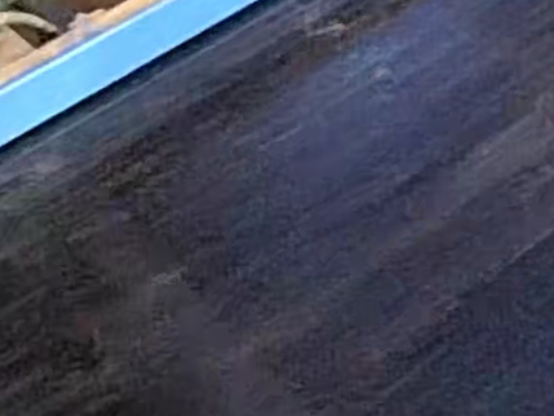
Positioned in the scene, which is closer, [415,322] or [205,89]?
[415,322]

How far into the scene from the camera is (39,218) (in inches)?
32.98

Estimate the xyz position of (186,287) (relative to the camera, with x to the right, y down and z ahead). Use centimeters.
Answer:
(-7.3, 6.4, 77.3)

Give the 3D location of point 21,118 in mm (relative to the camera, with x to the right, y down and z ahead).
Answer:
(-242, -85, 896)

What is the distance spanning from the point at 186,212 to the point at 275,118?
0.462 ft

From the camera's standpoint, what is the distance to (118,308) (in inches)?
30.24

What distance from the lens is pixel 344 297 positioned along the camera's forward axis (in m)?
0.753

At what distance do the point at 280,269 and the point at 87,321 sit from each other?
161mm

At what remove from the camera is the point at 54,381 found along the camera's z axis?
2.392 feet

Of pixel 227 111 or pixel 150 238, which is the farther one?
pixel 227 111

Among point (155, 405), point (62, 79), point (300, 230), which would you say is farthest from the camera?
point (62, 79)

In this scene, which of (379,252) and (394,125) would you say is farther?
(394,125)

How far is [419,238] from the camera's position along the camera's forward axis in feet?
2.543

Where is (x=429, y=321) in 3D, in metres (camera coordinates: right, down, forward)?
(0.114, 0.085, 0.733)

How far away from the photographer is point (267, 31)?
976 millimetres

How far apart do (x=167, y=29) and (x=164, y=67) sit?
0.039m

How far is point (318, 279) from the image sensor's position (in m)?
0.766

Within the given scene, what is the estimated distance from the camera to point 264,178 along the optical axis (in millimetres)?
847

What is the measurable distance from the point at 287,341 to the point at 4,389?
219 mm

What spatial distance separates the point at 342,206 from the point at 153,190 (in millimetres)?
168

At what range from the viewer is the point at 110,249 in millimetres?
807

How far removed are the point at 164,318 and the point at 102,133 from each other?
22.5 cm

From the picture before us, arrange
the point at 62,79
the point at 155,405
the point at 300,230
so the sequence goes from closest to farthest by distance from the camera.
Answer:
the point at 155,405 → the point at 300,230 → the point at 62,79
